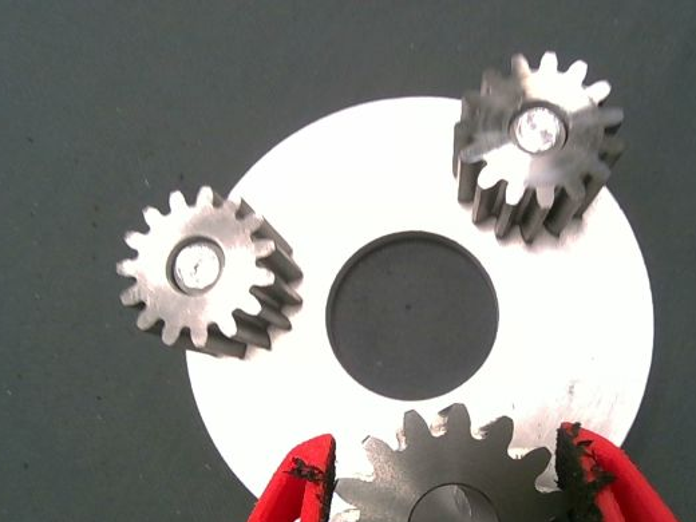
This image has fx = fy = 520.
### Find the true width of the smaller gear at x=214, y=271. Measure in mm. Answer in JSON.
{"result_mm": 44}

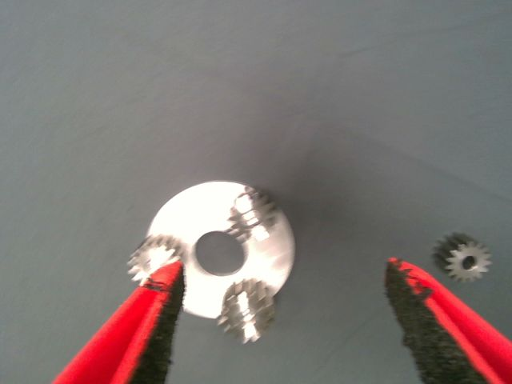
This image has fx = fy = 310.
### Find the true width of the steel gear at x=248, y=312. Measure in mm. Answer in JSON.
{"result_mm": 49}

